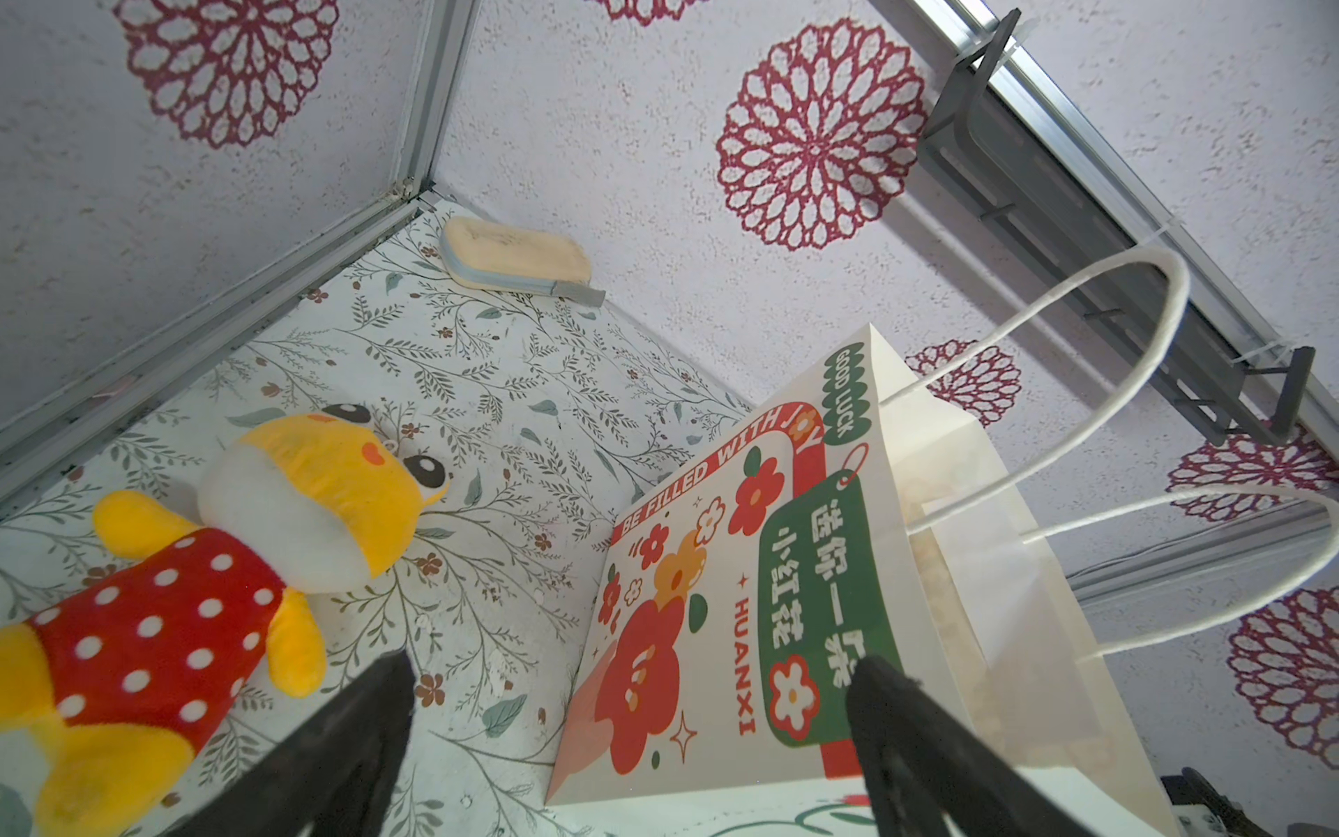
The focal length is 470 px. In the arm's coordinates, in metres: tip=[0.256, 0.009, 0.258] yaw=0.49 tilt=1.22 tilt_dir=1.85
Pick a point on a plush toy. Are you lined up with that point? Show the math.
Plush toy: pixel (127, 667)
Spot straight below the gripper: (393, 786)
Offset right in the image ~ -0.124 m
Offset up in the image ~ 0.031 m
Image right, in the arm's axes = (cos(yaw), sin(yaw)) = (cos(0.49), sin(0.49)) = (0.882, 0.471)
Image up, in the arm's axes = (-sin(yaw), cos(yaw)) = (-0.471, 0.882)
Move = offset right * image right + offset up * image up = -0.124 * (0.882, 0.471) + 0.031 * (-0.471, 0.882) = (-0.124, -0.031) m
Target = tip + move = (0.256, 0.009) + (-0.124, -0.031) = (0.132, -0.022) m
Length of the move = sqrt((-0.124)**2 + (-0.031)**2) = 0.128 m
Lined up (within 0.02 m)? 0.128 >= 0.02, so no
